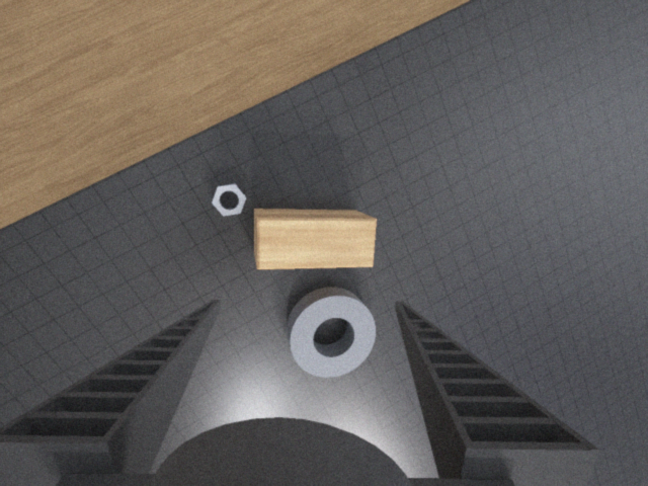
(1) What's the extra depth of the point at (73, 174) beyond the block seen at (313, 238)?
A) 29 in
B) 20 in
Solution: A) 29 in
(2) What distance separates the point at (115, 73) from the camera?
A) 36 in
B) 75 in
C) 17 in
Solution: A) 36 in
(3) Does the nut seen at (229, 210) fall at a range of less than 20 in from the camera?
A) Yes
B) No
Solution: A) Yes
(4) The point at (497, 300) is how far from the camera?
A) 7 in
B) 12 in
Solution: B) 12 in
